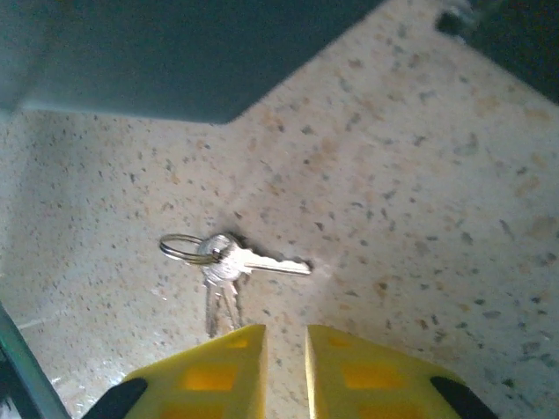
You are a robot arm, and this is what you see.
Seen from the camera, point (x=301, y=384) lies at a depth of 4.3 inches.
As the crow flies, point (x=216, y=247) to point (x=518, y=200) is 3.6 inches.
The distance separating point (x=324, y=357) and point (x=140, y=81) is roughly 2.7 inches.
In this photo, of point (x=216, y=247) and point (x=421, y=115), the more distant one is point (x=216, y=247).
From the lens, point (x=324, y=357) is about 2.8 inches away.
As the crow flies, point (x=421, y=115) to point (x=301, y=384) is 3.4 inches.
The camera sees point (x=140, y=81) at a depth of 2.8 inches.
